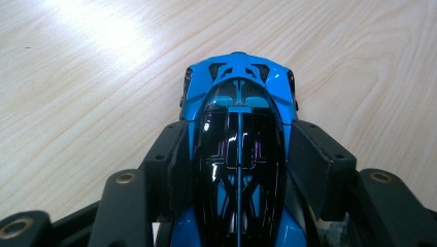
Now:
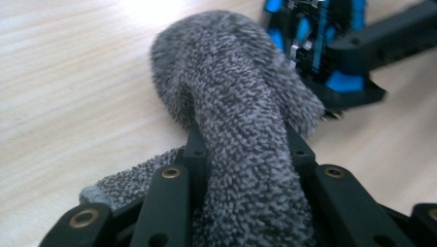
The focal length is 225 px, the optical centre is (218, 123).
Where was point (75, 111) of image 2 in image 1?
out of view
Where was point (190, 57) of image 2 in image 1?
out of view
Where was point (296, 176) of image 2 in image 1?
out of view
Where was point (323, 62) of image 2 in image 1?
moved
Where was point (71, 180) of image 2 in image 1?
out of view
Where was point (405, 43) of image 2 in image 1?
moved
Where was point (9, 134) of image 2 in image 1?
out of view
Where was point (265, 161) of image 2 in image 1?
out of view
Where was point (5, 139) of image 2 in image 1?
out of view
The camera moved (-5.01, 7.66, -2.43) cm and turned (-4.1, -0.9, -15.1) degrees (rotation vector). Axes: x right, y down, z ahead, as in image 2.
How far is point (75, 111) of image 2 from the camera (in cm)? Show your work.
In image 1: out of view, so can't triangulate
Depth by eye ≈ 12.1 cm
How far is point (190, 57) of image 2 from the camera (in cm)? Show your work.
In image 1: out of view, so can't triangulate
Depth by eye ≈ 8.2 cm
